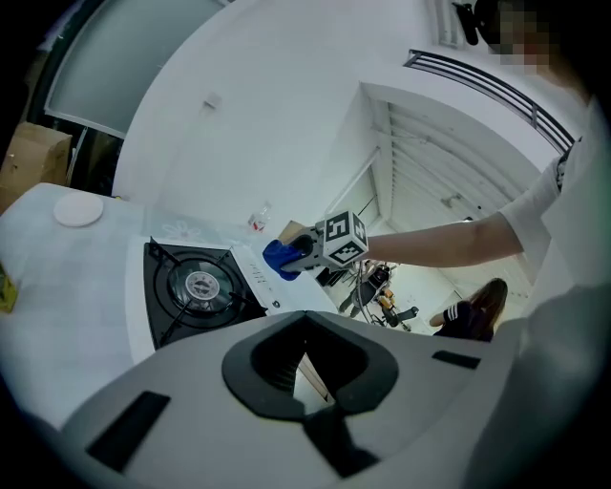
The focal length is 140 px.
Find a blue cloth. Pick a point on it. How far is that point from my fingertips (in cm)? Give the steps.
Where the fingertips would meet: at (312, 307), depth ≈ 11.0 cm
Blue cloth: at (277, 253), depth ≈ 31.3 cm
Ahead = object depth − fingertip depth = 31.3 − 11.0 = 20.3 cm
Right of the fingertips ≈ -6.5 cm
Down from the fingertips ≈ -2.7 cm
Straight-line distance = √(ahead² + right² + down²) = √(20.3² + (-6.5)² + (-2.7)²) = 21.5 cm
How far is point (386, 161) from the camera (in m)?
2.207
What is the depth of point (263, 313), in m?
0.287
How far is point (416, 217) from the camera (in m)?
3.279
